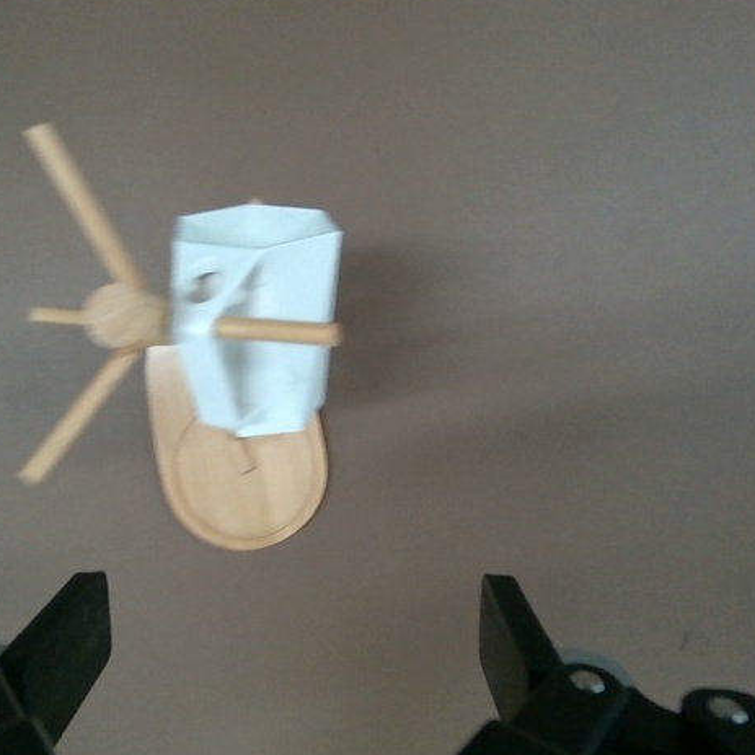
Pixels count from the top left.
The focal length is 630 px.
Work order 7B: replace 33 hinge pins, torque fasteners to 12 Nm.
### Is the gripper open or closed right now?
It's open.

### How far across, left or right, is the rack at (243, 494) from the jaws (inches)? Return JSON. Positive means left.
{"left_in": 2.6}

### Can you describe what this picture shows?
A wrist camera view looks down on a wooden stand with pegs and a rounded base, with a pale blue angular container on it, all on a plain grey-brown surface.

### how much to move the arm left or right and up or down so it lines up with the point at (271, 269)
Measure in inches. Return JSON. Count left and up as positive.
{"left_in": 0.7, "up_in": 3.8}

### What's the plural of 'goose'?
The plural of 'goose' is 'geese'.

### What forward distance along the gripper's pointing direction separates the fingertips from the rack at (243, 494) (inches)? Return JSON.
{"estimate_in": 14.2}

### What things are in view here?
A wooden stand with pegs, a pale blue faceted container with a handle, and two black gripper fingers.

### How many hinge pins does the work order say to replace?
It says to replace 33 hinge pins.

